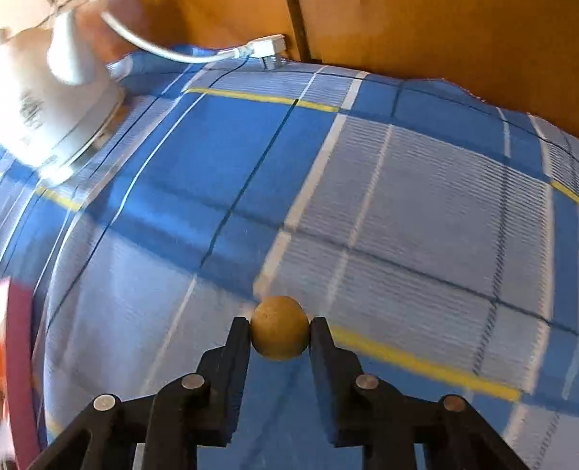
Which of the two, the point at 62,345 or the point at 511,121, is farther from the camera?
the point at 511,121

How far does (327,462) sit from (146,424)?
105 mm

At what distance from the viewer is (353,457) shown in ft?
0.38

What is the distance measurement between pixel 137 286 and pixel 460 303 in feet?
0.66

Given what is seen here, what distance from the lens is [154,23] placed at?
0.891 feet

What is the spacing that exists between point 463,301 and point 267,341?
0.363 feet

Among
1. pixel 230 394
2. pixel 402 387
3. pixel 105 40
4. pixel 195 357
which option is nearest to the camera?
pixel 230 394

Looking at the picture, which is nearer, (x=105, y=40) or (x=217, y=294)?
(x=217, y=294)

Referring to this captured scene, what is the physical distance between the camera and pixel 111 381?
0.15 metres

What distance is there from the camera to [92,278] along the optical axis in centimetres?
18.1

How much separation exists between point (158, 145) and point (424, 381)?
0.855ft

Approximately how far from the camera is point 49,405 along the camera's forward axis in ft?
0.42

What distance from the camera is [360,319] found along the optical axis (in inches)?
5.83

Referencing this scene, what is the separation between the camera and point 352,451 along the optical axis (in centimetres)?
11.8

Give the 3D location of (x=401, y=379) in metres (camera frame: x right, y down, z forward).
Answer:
(0.058, 0.073, 0.131)

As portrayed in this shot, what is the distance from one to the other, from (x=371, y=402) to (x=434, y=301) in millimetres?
95

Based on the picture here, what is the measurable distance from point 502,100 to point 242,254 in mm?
276

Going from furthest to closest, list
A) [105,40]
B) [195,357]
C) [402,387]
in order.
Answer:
[105,40]
[195,357]
[402,387]

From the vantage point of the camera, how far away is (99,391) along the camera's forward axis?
0.478 ft

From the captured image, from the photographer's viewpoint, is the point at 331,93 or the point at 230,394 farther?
the point at 331,93

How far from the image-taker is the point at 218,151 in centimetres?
21.5

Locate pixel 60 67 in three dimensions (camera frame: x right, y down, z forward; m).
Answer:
(-0.209, -0.160, 0.176)

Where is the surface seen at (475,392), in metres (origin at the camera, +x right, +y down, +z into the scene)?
(0.101, 0.083, 0.117)
